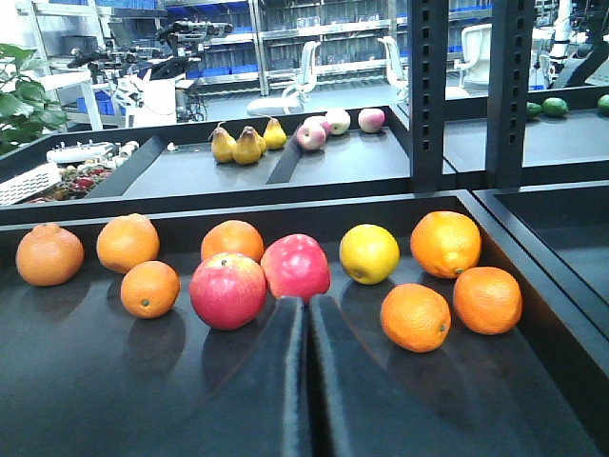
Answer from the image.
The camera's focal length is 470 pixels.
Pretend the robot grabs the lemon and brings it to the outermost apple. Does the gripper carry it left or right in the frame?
left
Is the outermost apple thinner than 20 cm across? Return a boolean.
true
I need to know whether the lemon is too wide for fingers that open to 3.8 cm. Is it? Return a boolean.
true
